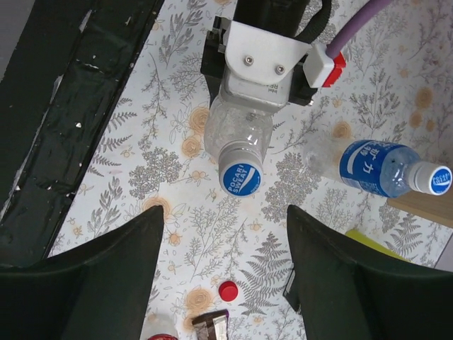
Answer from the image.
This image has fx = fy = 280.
**The arm sets a ruler down so it separates the blue-labelled bottle at pixel (386, 169) from the red cap at pixel (228, 290). Which side of the ruler is the red cap at pixel (228, 290) on in the image, left or right?**
left

**In pixel coordinates where y counts downward from the top row, which of the blue-labelled bottle at pixel (386, 169) or the red cap at pixel (228, 290) has the larger y value?**
the red cap

**Reading the scene left to right like a line of text, which comes first, the blue-labelled bottle at pixel (386, 169) or the red cap at pixel (228, 290)?**
the red cap

**Does the blue-labelled bottle at pixel (386, 169) fail to be nearer the camera than the red cap at pixel (228, 290)?**
no

